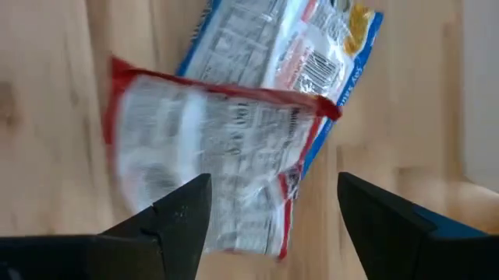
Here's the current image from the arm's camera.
If the white-maroon packet at <210, 148> were pushed directly away from the blue-edged packet at <313, 47>, would it move to the right or left in the image?
left

Suppose a robot labels objects in order along a horizontal pass, and the white-maroon packet at <210, 148> gets a later label than the blue-edged packet at <313, 47>. Did it start at the left or right?
right

If someone viewed this photo upside down, would the blue-edged packet at <313, 47> look lower than the white-maroon packet at <210, 148> to them?
yes

